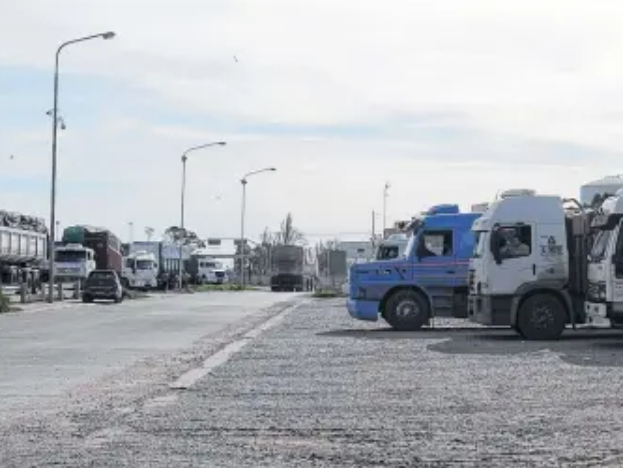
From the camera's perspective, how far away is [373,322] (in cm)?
3435

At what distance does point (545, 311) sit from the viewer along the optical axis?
83.4ft

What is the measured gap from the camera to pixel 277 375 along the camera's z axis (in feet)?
60.7

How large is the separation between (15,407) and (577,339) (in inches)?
554

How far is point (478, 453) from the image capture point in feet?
35.1

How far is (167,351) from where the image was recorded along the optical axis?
2510 cm

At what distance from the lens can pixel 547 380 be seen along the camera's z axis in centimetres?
1691

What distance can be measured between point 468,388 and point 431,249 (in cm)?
1433

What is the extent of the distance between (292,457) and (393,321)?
19.7 metres

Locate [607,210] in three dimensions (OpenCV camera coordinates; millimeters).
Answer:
(5450, -432, 23806)

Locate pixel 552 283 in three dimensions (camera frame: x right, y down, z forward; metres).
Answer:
(4.80, 0.99, 25.75)

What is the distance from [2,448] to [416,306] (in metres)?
19.6

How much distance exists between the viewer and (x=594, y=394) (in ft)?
49.6

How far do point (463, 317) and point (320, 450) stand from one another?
18.9 metres

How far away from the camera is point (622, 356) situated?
2111 centimetres

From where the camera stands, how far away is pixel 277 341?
88.2ft

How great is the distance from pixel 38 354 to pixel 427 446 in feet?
45.3

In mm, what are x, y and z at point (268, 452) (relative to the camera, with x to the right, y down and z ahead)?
(-356, 1815, 10929)

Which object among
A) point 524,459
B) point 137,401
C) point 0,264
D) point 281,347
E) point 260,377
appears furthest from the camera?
point 0,264

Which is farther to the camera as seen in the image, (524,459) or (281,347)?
(281,347)

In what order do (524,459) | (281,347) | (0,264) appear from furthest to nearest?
(0,264) > (281,347) > (524,459)

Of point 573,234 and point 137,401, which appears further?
point 573,234

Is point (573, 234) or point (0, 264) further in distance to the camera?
point (0, 264)
